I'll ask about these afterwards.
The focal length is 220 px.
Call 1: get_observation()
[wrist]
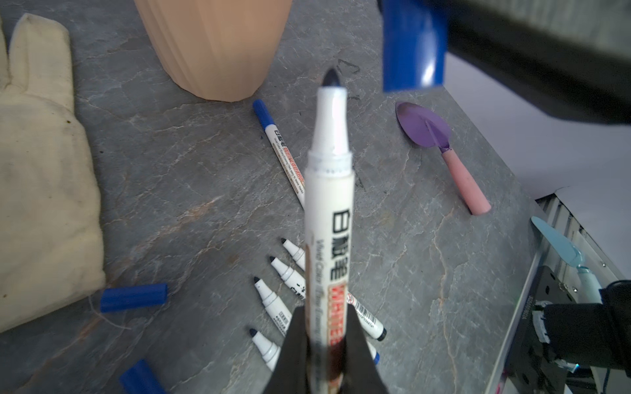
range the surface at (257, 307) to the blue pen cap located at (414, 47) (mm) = 191
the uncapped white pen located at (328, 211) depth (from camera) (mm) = 56
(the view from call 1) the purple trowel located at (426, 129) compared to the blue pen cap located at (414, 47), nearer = blue pen cap
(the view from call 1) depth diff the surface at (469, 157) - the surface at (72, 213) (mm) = 250
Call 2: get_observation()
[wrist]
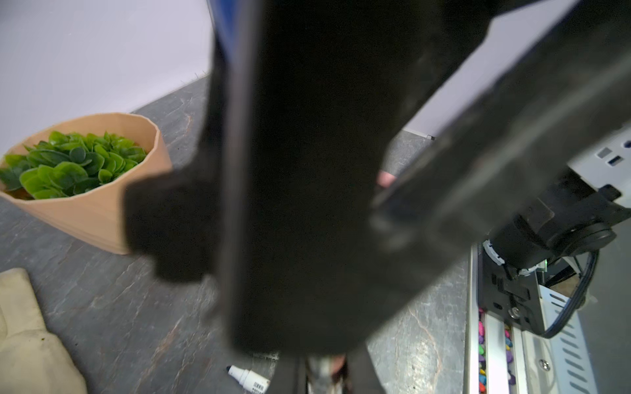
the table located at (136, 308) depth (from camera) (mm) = 252
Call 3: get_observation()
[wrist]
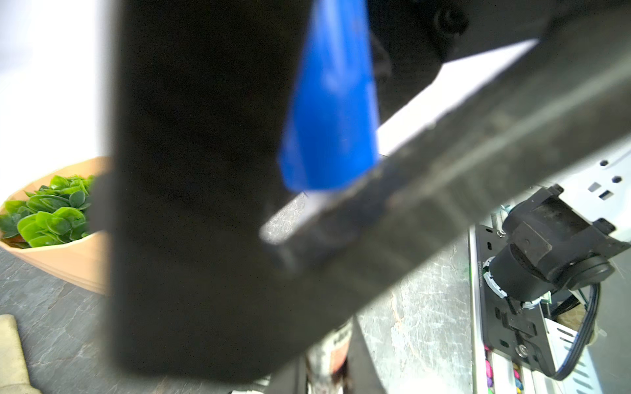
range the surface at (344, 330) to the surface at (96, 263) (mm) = 279
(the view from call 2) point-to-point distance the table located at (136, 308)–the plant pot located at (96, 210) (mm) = 114
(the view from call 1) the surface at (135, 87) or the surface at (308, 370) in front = surface at (308, 370)
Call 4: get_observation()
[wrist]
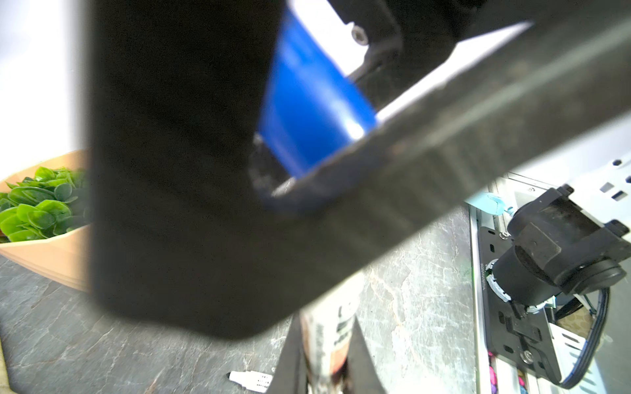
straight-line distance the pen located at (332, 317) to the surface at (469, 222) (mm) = 442
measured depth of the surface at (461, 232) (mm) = 383
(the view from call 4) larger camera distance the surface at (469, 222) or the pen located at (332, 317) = surface at (469, 222)
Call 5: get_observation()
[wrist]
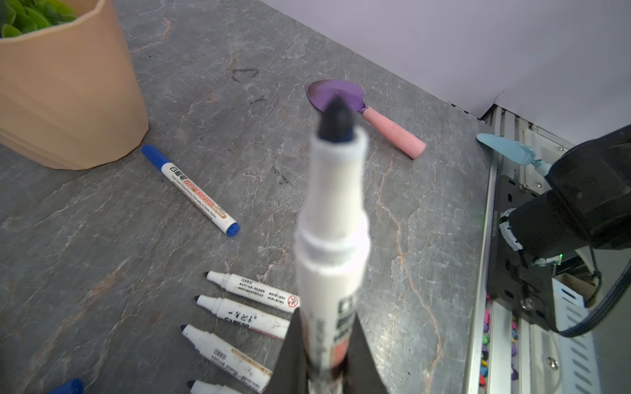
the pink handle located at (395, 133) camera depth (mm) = 318
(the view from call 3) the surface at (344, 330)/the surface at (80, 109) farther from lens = surface at (80, 109)
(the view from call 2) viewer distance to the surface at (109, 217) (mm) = 223
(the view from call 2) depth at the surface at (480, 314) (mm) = 284
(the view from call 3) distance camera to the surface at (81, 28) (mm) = 408
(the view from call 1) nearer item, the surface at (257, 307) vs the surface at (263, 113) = surface at (257, 307)
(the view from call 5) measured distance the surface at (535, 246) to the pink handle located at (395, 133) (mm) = 203
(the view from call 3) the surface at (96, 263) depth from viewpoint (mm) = 218
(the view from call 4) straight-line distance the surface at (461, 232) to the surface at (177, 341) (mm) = 434
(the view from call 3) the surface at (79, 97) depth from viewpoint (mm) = 426
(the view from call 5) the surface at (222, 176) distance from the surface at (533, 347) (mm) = 366
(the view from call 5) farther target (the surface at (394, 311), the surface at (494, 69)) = surface at (494, 69)
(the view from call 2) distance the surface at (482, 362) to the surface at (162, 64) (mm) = 795
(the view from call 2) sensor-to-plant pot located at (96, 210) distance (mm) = 210
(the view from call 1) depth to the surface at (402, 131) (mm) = 353
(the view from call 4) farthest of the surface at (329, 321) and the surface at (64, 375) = surface at (64, 375)
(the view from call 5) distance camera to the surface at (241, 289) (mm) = 185
